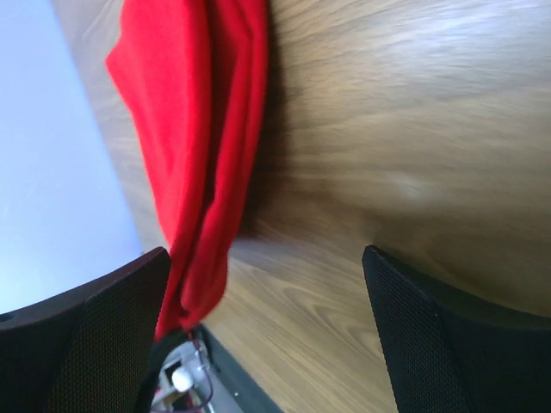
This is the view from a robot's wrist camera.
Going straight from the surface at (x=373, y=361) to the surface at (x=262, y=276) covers 11.1 centimetres.
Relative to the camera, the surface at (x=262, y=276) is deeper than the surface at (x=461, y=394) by 20.4 centimetres.
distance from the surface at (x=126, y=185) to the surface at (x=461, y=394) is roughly 69.3 centimetres
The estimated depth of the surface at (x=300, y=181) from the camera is 18.3 centimetres.
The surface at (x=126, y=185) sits 66.7 centimetres from the camera.
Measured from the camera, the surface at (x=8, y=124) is 65.3 centimetres away.
